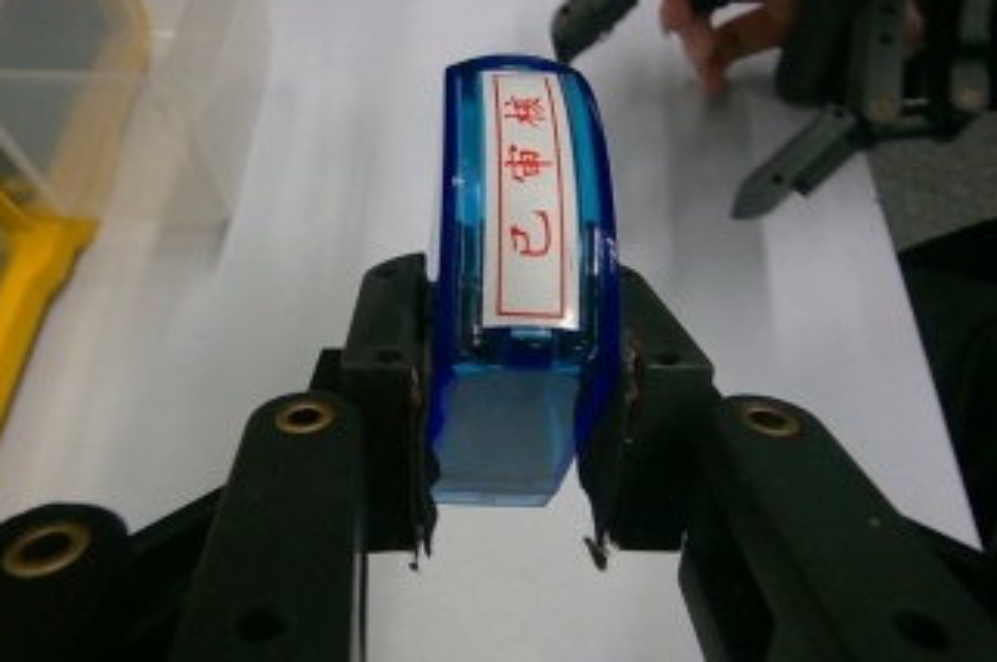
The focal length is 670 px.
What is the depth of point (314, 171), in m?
0.315
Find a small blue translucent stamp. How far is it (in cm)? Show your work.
Pixel: (527, 326)
Opposite edges: (438, 279), (617, 279)
Size in pixels = 617 − 438 = 179 px
Physical size ≈ 2.2 cm
Depth = focal length × physical size ÷ size in pixels = 670 × 2.2 ÷ 179 = 8.2 cm
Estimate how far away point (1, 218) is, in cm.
26.0
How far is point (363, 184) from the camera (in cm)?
31.1
